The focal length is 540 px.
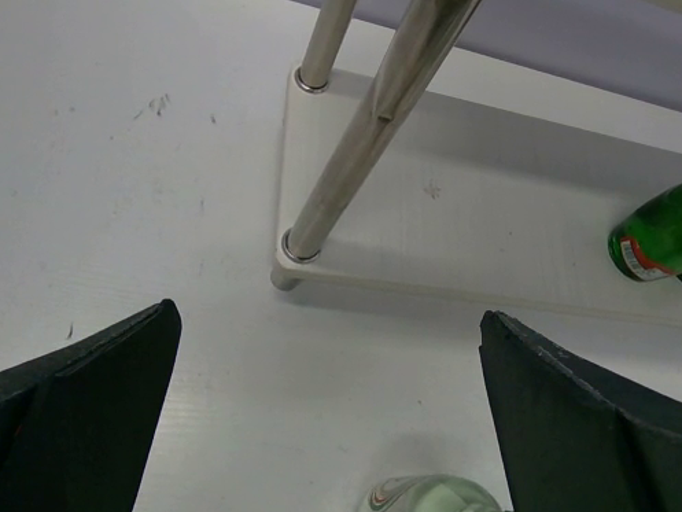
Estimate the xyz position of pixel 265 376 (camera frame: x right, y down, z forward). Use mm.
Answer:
(-59, 94, 419)

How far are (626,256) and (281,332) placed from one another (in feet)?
1.02

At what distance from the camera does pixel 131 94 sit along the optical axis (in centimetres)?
48.0

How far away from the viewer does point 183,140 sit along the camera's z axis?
0.48 metres

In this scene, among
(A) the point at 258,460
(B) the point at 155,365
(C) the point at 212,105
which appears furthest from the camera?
(C) the point at 212,105

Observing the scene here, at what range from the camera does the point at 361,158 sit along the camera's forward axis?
0.924 ft

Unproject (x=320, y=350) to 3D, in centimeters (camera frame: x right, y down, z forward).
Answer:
(-1.7, 7.7, 44.0)

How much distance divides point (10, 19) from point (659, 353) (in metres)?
0.70

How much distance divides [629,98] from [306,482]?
0.64 meters

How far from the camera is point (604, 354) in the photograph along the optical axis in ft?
1.71

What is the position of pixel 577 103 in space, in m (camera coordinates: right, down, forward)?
(0.293, -0.189, 0.659)

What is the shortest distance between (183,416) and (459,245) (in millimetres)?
252

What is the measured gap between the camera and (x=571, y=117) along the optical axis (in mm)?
646

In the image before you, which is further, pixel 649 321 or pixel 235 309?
pixel 649 321

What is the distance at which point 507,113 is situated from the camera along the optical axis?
522 millimetres

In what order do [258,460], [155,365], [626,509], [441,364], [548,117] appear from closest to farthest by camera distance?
1. [626,509]
2. [155,365]
3. [258,460]
4. [441,364]
5. [548,117]

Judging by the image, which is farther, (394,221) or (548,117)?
(548,117)

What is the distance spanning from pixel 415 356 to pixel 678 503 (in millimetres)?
409

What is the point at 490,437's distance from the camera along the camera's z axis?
0.46m

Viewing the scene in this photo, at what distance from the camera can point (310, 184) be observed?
42.0 cm

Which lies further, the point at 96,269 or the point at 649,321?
the point at 649,321

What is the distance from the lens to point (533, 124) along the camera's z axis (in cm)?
52.7

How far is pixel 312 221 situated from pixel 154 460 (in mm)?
200
